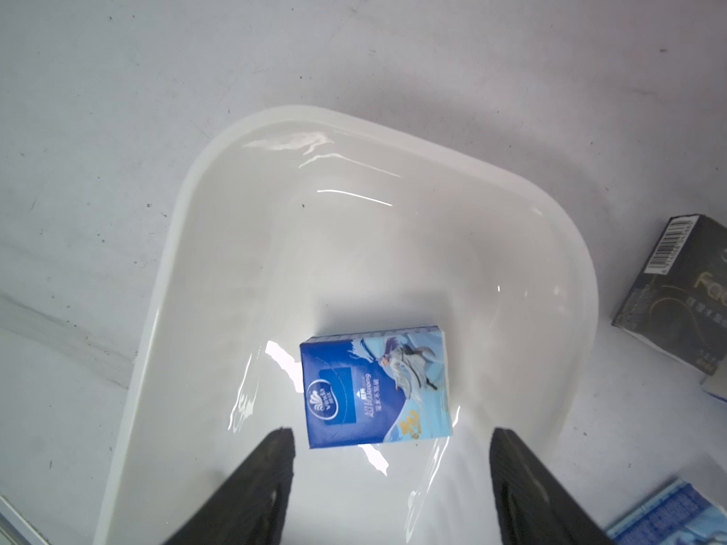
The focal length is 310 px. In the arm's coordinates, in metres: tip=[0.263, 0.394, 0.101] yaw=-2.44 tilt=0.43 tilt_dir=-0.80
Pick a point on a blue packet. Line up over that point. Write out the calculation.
Blue packet: pixel (376, 386)
Spot straight below the gripper: (397, 385)
Offset right in the picture ≈ -0.011 m
Offset up in the picture ≈ 0.000 m
Picture right, in the arm's axes = (cos(yaw), sin(yaw)) = (cos(-2.44), sin(-2.44)) = (-0.764, -0.645)
Picture up, in the arm's axes = (-sin(yaw), cos(yaw)) = (0.645, -0.764)
Move = offset right × picture right + offset up × picture up = -0.011 × (-0.764, -0.645) + 0.000 × (0.645, -0.764) = (0.008, 0.007) m
Target = tip + move = (0.263, 0.394) + (0.008, 0.007) = (0.271, 0.401) m
Distance to move = √(0.008² + 0.007²) = 0.011 m
Lined up already (within 0.02 m)? 0.011 < 0.02, so yes
